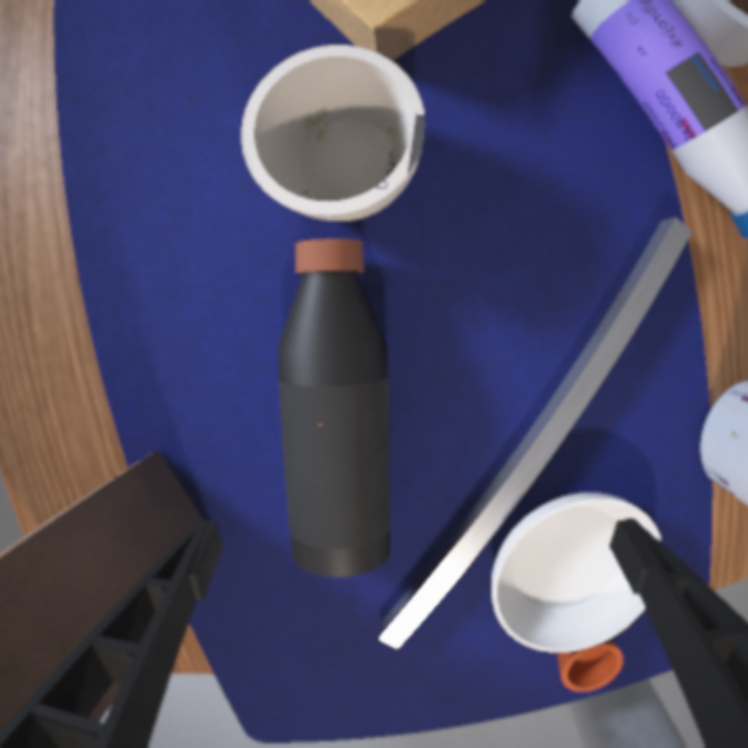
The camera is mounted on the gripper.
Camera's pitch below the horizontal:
80 deg
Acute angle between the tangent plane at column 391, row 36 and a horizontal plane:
90 deg
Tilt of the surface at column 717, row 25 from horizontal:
90 deg
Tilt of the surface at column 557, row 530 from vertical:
90 deg
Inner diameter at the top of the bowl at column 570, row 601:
9 cm
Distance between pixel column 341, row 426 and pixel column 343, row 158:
13 cm
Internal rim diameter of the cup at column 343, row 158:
6 cm
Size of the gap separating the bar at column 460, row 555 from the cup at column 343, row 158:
12 cm
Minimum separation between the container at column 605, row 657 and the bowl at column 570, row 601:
1 cm
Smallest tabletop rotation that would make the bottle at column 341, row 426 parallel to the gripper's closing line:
88 deg
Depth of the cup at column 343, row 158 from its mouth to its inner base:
6 cm
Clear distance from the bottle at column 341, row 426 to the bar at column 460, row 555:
3 cm
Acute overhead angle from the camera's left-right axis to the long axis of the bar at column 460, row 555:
58 deg
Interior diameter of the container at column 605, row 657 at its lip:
3 cm
